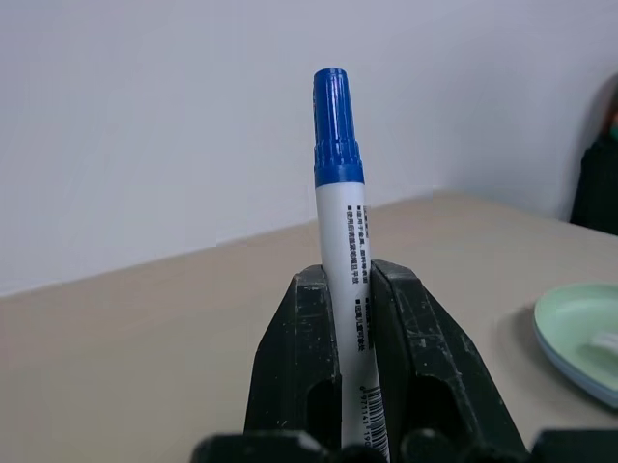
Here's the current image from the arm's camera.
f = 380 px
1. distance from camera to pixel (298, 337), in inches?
2.6
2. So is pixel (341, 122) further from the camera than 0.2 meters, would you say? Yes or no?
No
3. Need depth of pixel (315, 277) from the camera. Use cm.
8.7
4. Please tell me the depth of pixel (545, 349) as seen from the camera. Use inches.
13.2
